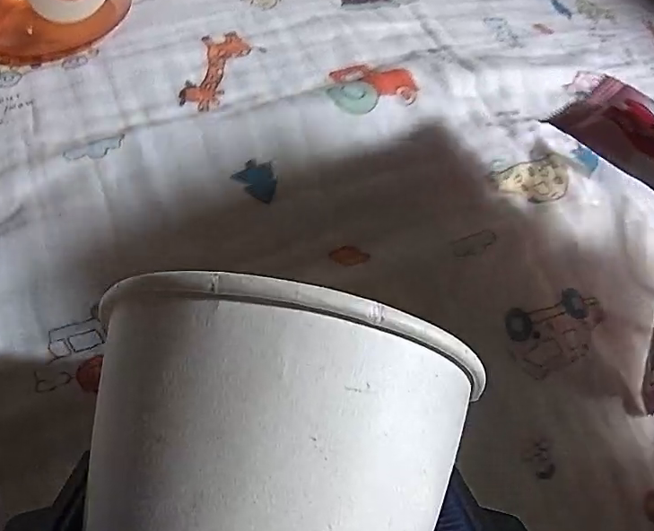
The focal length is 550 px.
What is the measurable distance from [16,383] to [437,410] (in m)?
0.115

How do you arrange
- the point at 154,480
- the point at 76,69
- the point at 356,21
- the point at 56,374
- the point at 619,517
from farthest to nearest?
1. the point at 356,21
2. the point at 76,69
3. the point at 619,517
4. the point at 56,374
5. the point at 154,480

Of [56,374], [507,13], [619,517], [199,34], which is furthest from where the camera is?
[507,13]

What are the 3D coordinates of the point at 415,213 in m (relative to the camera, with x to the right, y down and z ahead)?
(0.032, -0.019, 0.198)

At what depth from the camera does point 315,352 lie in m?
0.075

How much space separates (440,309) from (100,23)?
0.567ft

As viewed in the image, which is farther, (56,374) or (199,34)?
(199,34)

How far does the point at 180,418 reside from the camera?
0.073m

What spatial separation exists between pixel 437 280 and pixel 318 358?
0.386 ft

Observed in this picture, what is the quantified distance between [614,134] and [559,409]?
9.2 cm

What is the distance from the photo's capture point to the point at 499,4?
0.308 metres

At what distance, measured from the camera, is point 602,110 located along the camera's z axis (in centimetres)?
15.2

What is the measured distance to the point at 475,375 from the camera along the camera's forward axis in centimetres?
9.5

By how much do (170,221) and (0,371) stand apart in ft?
0.233

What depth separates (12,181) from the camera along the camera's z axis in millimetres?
165

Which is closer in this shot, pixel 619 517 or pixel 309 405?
pixel 309 405

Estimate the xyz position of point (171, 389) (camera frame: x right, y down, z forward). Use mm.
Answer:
(-22, 17, 74)

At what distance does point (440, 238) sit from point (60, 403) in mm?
137

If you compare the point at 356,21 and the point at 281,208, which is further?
the point at 356,21

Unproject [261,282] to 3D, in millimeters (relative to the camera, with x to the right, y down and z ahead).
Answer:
(-9, 2, 76)

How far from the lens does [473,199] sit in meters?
0.210

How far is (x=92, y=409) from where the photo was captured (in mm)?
136

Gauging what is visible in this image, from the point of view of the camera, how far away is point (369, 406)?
76mm
